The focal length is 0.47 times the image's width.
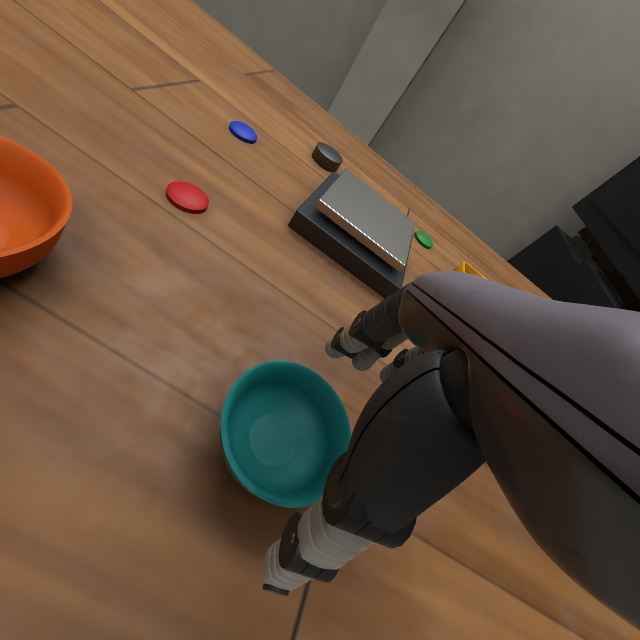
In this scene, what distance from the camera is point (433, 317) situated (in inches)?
3.65

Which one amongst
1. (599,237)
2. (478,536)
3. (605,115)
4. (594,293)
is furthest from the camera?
(605,115)

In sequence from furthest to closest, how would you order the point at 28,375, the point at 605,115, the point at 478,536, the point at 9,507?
the point at 605,115 → the point at 478,536 → the point at 28,375 → the point at 9,507

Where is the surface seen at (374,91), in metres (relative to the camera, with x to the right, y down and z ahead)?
(0.316, -1.327, 1.828)

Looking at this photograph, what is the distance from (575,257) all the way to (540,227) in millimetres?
832

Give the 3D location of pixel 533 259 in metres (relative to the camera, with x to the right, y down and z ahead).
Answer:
(1.326, -0.376, 1.955)

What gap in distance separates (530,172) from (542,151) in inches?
5.29

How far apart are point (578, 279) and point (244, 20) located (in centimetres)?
263.1

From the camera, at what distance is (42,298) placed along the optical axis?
190 millimetres

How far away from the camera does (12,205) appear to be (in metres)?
0.199

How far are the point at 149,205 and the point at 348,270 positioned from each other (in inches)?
8.31

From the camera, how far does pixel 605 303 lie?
4.481 feet

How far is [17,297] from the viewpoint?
0.184 m

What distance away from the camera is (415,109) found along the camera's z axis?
215.6 centimetres

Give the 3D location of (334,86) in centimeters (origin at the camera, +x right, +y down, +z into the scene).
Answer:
(10.2, -164.3, 221.5)

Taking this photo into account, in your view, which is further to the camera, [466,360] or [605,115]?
[605,115]

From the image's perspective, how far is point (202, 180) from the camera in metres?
0.328

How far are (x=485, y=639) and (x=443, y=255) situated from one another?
487 millimetres

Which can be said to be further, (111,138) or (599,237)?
(599,237)

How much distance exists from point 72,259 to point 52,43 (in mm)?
290

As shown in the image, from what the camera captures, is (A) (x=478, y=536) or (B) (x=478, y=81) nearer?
(A) (x=478, y=536)

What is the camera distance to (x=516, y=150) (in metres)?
2.128

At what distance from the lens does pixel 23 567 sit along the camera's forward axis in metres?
0.131
